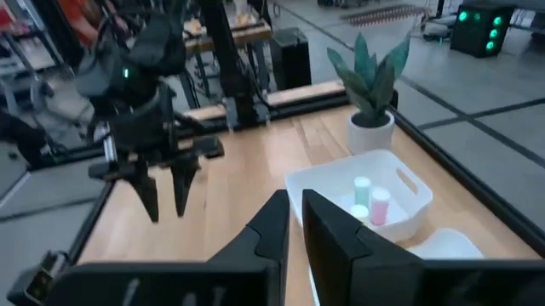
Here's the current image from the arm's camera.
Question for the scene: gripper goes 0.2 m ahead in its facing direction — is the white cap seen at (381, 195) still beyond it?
Yep.

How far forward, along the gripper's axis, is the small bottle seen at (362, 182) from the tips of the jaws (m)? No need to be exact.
0.31

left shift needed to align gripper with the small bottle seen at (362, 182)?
Nope.

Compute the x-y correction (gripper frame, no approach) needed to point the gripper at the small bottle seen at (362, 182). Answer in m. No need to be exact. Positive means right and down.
0.14, 0.15

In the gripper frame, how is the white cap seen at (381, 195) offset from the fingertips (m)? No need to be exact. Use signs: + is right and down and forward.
0.16, 0.16, 0.28

